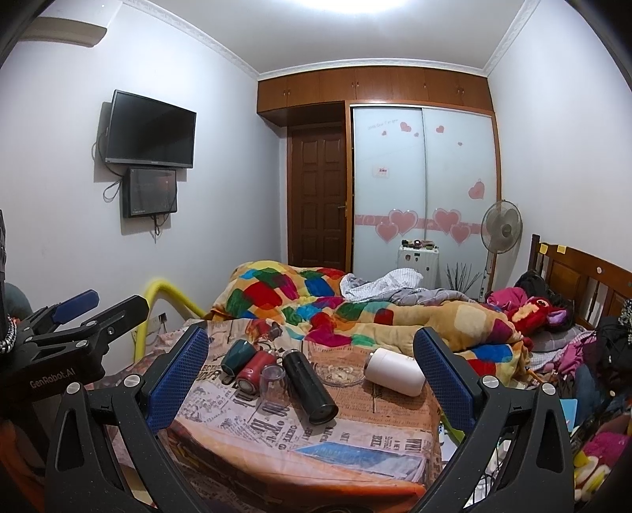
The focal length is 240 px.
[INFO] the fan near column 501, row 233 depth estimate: 1.4 m
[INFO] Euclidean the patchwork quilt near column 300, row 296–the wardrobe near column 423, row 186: 1.6 m
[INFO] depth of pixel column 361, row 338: 0.9 m
